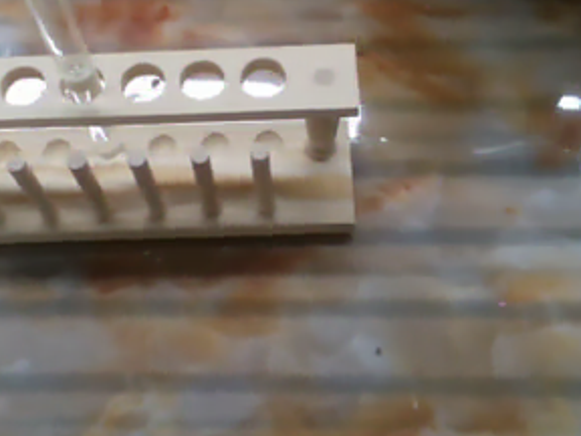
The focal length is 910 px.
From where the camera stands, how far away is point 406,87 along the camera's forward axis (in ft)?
1.72

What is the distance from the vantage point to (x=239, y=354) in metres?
0.46

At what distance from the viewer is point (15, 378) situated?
0.46m

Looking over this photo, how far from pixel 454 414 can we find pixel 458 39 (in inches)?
8.55

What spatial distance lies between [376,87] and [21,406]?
10.23 inches

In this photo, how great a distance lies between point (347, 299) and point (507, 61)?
0.17 metres

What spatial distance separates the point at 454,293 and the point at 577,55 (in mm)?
162

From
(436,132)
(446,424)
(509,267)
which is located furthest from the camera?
(436,132)

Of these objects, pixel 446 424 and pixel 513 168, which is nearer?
pixel 446 424

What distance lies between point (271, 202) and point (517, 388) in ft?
0.50

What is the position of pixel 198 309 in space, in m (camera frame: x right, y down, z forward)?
(-0.048, 0.048, 0.473)

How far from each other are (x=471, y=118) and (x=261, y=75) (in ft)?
0.41

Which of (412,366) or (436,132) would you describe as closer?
(412,366)

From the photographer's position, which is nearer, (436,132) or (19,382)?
(19,382)

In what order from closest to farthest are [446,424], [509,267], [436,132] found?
[446,424] < [509,267] < [436,132]

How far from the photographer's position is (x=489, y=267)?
480 mm

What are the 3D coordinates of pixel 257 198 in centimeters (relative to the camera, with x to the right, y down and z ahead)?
(-1.8, -1.0, 48.1)

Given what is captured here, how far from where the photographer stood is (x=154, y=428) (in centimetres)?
44.9

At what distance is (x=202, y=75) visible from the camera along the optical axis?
0.44m

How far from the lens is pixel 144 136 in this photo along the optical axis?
497mm

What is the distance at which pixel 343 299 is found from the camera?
47.4 centimetres

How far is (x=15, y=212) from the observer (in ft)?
1.58

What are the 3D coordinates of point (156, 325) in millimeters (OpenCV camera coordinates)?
(-70, 56, 469)
